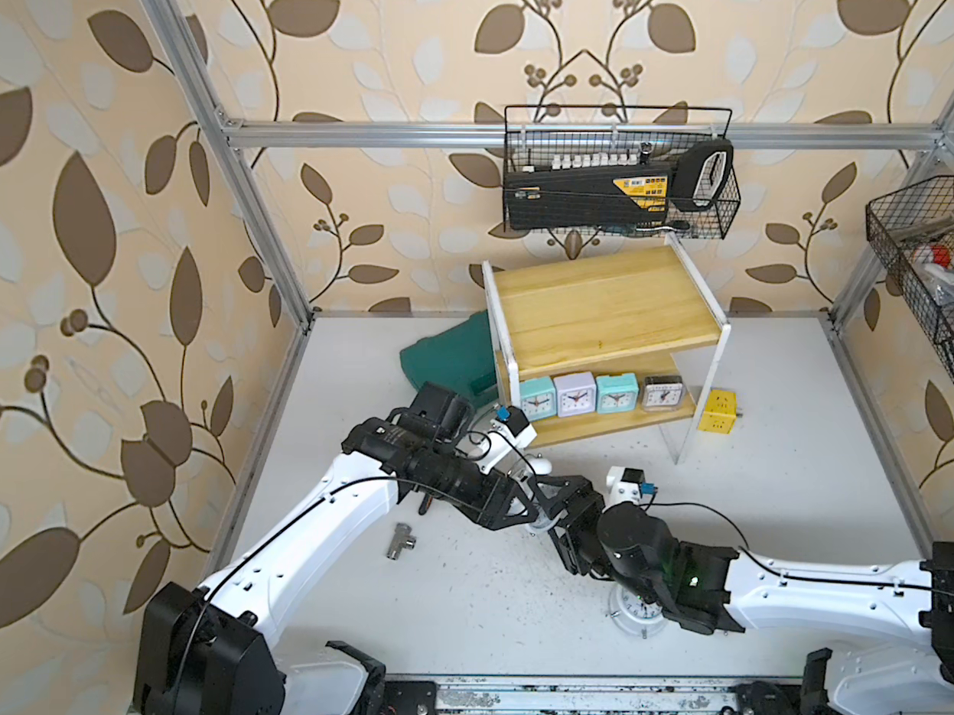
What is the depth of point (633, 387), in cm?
83.9
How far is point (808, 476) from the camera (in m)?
0.988
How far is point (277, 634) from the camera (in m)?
0.435
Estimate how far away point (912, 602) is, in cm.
45.6
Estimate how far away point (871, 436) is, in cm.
105.7
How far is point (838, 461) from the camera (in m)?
1.007
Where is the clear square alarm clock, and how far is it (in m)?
(665, 391), 0.847 m
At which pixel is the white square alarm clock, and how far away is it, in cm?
(574, 394), 84.4 cm
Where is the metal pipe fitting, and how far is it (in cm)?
(403, 537), 89.8 cm
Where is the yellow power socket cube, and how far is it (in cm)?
(720, 413), 100.2 cm
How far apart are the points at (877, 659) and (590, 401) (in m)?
0.461
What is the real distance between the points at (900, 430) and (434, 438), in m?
0.921
